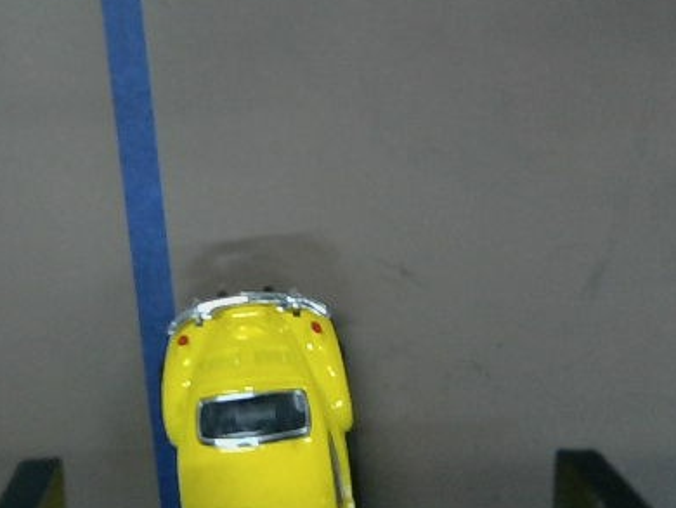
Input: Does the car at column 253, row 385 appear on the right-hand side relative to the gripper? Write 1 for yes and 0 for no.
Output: 0
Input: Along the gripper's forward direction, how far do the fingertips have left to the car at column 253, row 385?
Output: I'd say 1.0 inches.
